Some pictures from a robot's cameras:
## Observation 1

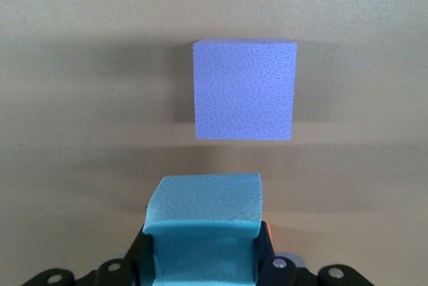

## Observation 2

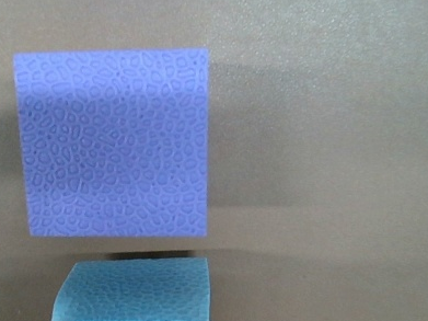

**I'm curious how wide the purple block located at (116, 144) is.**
0.058 metres

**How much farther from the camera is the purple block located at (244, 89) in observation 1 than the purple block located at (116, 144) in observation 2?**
0.053 metres

